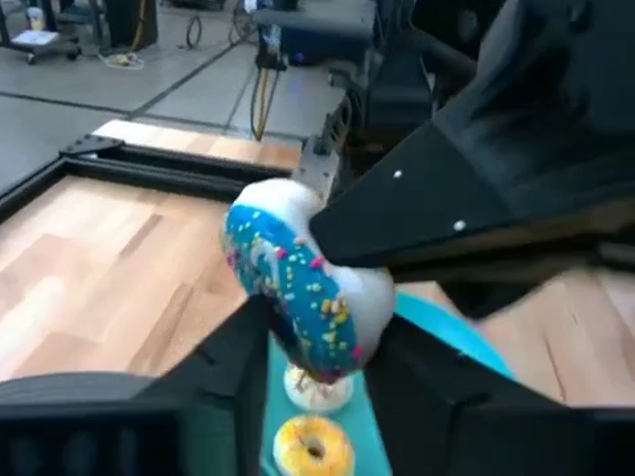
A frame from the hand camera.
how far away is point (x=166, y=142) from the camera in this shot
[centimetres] ~62.1 cm
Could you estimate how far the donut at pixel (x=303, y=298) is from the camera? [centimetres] ~9.0 cm
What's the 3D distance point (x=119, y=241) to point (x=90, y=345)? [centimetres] ~13.8 cm
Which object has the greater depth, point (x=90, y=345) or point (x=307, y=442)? point (x=90, y=345)
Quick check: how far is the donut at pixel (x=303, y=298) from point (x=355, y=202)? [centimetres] ~2.4 cm
